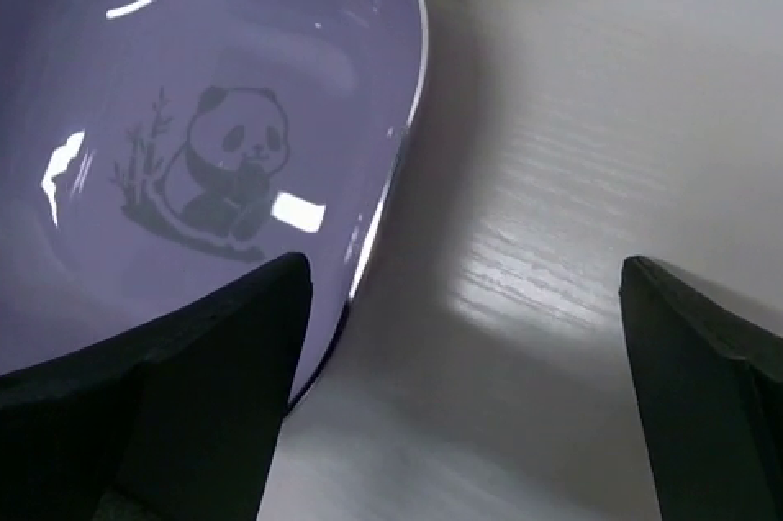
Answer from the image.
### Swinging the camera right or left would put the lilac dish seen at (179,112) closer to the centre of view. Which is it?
Left.

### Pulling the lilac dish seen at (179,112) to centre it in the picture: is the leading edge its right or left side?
Right.

